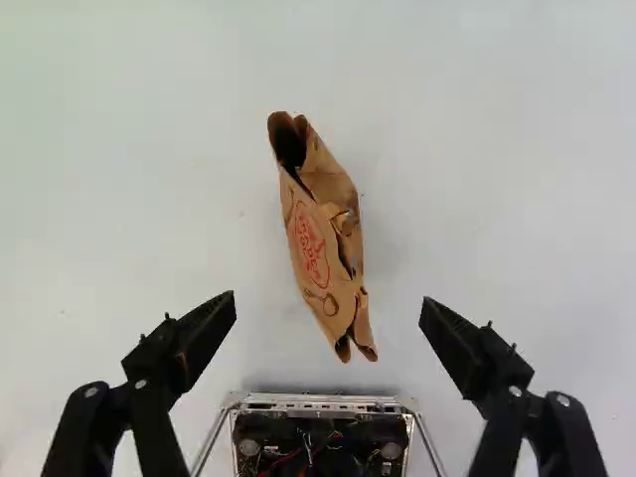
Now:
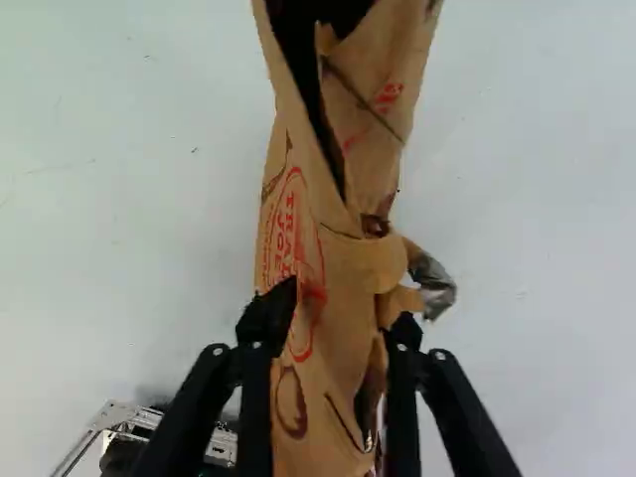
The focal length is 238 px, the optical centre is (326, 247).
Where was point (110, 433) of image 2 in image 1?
[235, 411]
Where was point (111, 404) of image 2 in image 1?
[231, 392]
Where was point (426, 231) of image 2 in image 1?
[392, 212]
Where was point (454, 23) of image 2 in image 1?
[358, 97]
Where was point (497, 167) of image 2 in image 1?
[419, 160]
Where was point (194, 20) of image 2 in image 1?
[224, 148]
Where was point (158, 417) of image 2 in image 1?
[262, 395]
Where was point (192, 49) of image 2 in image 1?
[227, 163]
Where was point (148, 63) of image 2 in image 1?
[206, 177]
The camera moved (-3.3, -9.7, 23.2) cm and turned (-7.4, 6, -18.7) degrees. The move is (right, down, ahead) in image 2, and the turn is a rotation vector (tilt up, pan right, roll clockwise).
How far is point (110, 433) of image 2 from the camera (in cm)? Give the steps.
Same point in image 1: (235, 411)
Lens distortion: too large to triangulate
Depth ≈ 43.9 cm
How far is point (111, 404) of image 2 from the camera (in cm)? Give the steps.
Same point in image 1: (231, 392)
Lens distortion: small
Corrected for the turn = (231, 392) rotated by (7.4, -6, 18.7) degrees = (170, 319)
Disparity in y = 319 - 404 = -85 px
Pixels from centre = 319 - 247 = 72 px
Depth = (focal length · move down - pixels from centre · move ahead) / disparity = (238 · (-9.7) - 72 · 23.2) / (-85) = (-2308.6 - 1670.4) / (-85) = -3979 / (-85) = 46.8 cm
